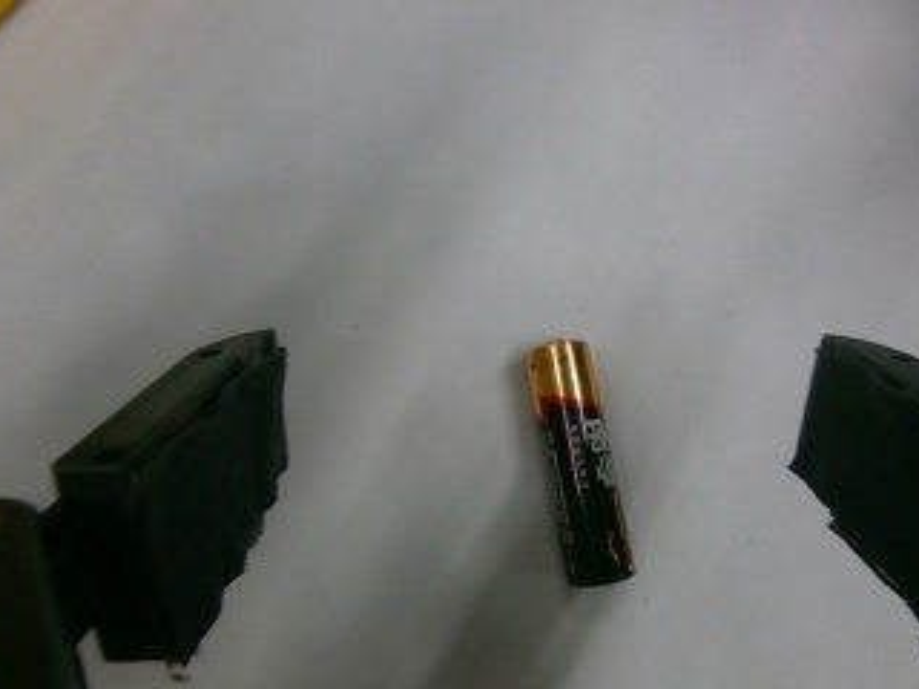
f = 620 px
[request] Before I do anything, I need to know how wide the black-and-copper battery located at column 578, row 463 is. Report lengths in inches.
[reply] 0.5 inches
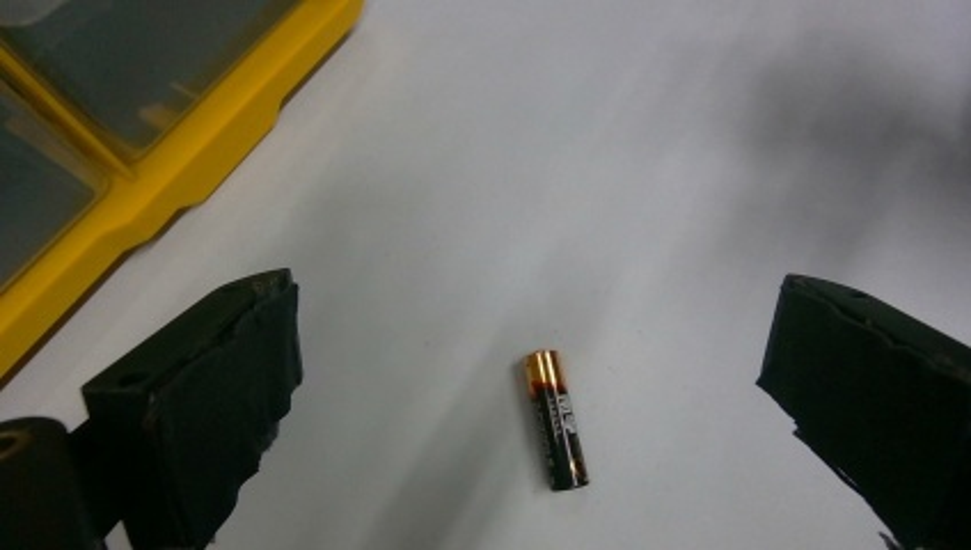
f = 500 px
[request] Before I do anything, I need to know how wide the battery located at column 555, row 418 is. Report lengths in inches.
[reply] 0.5 inches
